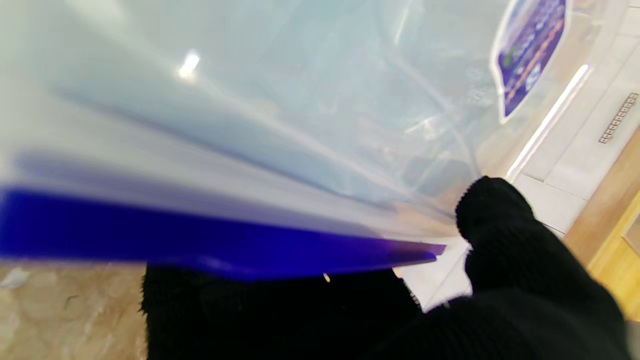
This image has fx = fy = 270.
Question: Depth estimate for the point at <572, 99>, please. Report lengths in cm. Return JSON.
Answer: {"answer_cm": 37.3}

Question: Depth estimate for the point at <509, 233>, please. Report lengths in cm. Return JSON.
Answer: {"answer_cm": 7.8}

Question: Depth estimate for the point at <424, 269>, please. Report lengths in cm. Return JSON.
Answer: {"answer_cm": 37.6}

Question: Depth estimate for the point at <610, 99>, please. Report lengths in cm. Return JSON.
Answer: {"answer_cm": 35.2}

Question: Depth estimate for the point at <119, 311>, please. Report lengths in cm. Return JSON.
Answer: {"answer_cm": 12.2}

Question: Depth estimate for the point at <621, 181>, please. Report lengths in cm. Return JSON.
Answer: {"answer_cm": 31.0}

